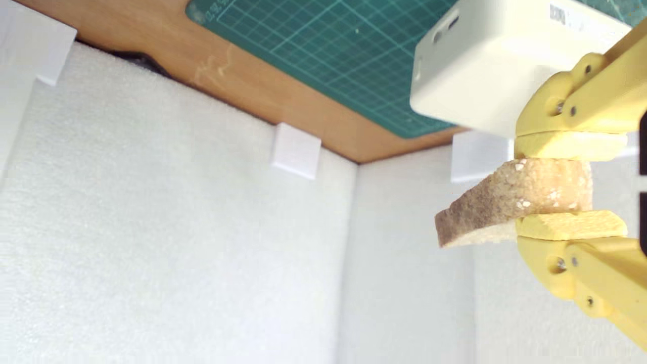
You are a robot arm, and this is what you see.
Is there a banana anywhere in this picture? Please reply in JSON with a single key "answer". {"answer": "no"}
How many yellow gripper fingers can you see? There are two yellow gripper fingers.
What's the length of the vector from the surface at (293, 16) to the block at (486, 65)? About 163 millimetres.
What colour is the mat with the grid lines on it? Dark green
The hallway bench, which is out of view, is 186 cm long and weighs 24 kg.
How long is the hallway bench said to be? The hallway bench is said to be 186 cm long.
